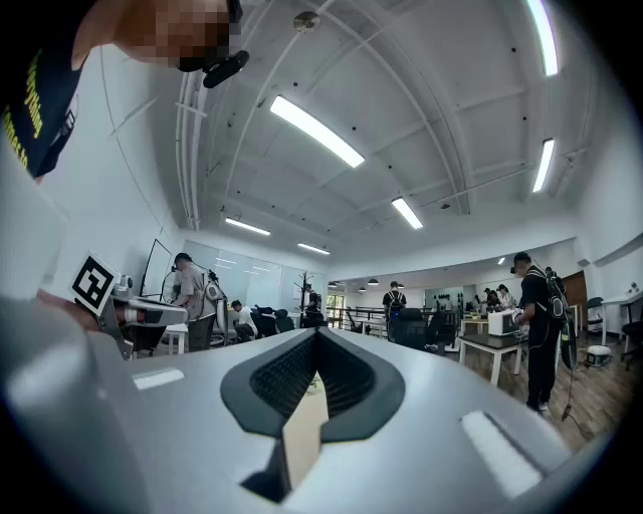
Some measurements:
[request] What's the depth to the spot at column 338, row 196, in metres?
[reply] About 3.647 metres from the camera.
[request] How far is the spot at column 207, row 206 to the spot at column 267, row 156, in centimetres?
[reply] Roughly 281.1 centimetres.
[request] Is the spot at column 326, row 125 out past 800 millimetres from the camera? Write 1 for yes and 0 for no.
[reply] 1
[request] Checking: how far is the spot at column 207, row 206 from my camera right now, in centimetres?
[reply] The camera is 391.6 centimetres from the spot at column 207, row 206.
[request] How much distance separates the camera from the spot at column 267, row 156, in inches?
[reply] Approximately 102.5 inches.
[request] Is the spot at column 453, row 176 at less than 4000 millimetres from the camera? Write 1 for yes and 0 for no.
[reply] 1
